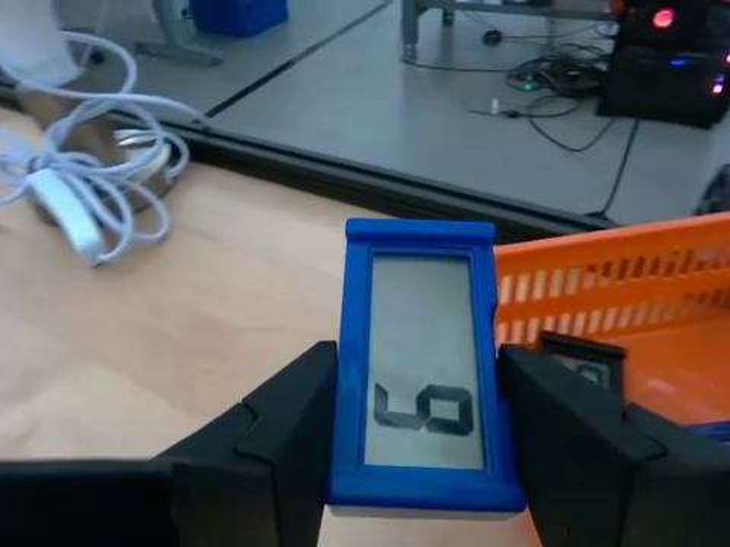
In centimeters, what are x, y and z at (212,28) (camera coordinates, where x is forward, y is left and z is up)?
(320.7, 99.6, 159.9)

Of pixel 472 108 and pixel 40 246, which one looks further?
pixel 472 108

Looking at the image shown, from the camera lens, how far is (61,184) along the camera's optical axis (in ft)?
0.921

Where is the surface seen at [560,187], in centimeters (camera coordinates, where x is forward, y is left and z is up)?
(175.4, -69.7, 30.6)

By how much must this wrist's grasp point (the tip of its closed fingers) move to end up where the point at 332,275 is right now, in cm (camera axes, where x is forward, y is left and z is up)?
(16.4, 2.9, 1.8)

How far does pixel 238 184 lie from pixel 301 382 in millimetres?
288

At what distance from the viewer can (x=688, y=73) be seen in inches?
77.08

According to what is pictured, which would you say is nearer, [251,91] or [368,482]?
[368,482]

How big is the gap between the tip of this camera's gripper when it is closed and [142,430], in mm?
158

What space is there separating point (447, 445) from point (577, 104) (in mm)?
2444

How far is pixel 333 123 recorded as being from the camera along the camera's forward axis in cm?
224.9

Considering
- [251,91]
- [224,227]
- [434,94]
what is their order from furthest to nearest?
1. [251,91]
2. [434,94]
3. [224,227]

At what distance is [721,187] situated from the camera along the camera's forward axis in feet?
0.810

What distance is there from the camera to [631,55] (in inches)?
78.89

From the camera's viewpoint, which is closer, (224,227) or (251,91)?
(224,227)

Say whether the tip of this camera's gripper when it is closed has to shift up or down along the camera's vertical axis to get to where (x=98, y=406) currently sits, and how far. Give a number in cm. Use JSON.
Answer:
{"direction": "down", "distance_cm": 4.1}

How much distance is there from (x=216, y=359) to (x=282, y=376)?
0.539 feet

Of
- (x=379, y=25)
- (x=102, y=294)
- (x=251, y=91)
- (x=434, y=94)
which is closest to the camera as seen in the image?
(x=102, y=294)

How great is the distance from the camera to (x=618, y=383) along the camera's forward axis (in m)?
0.193

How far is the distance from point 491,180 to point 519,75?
3.029ft

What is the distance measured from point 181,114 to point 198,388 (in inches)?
8.45

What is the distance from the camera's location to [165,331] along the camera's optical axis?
0.253m

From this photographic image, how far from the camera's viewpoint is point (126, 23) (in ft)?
10.801

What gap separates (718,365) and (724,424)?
3.6cm

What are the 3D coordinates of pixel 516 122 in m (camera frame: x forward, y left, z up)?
(2.119, -0.651, 0.651)

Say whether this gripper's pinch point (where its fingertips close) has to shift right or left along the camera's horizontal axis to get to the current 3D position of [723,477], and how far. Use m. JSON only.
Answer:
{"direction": "right", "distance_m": 0.022}

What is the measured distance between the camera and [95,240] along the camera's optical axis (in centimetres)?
27.3
